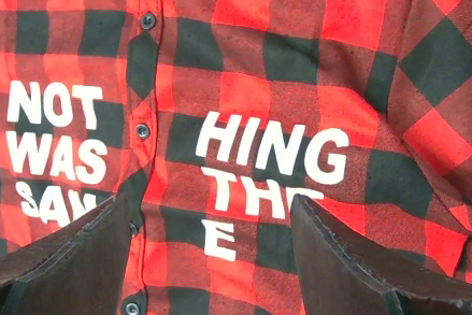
Along the gripper's forward direction, how far do the fingertips have left to the shirt located at (302, 37)? Round it. 0.15 m
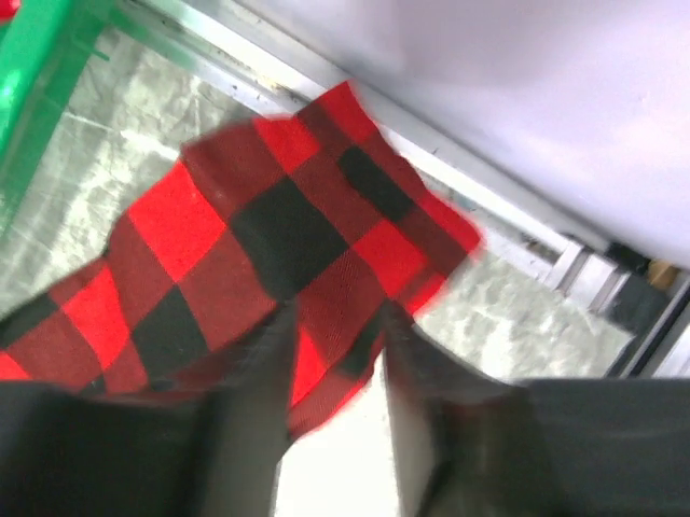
Along the gripper's forward direction, how far do the fingertips have left to the sleeve cuff located at (248, 226)? Round it. 0.04 m
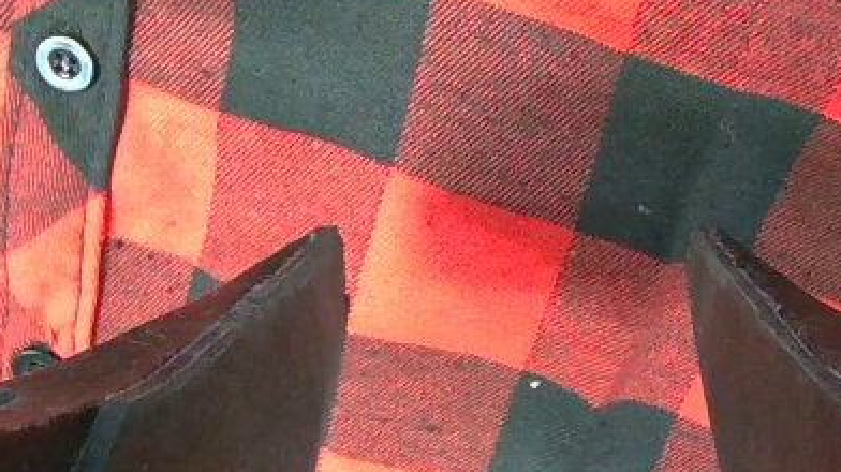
Along the gripper's forward direction, how far do the fingertips have left to the button placket located at (61, 61)? Round it. 0.05 m
